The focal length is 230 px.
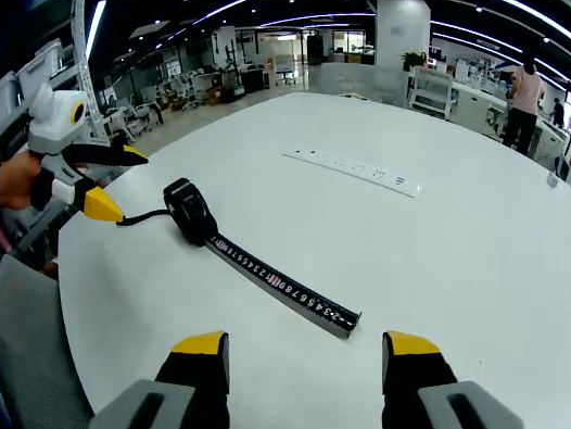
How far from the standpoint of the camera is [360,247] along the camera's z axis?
0.952 ft

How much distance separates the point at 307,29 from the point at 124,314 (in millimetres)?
6697

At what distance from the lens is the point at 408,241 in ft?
0.937

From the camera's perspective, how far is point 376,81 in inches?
35.15

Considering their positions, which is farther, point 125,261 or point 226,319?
point 125,261

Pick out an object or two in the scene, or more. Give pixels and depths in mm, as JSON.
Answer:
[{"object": "blade", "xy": [282, 281], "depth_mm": 249}]

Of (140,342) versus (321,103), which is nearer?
(140,342)

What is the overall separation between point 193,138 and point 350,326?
715 millimetres

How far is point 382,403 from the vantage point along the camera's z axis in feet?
0.472

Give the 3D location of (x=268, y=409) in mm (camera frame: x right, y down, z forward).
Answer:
(-21, 179, 155)

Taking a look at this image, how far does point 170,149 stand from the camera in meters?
0.655

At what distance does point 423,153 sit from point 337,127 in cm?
25.7

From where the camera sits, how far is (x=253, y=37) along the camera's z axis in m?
4.383

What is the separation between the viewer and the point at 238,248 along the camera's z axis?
11.60 inches

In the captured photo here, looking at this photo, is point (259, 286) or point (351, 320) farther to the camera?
point (259, 286)

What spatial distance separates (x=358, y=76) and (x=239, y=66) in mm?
4501

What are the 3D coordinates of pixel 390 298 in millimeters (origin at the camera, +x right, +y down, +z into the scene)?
(117, 94, 228)

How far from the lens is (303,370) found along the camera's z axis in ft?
0.601
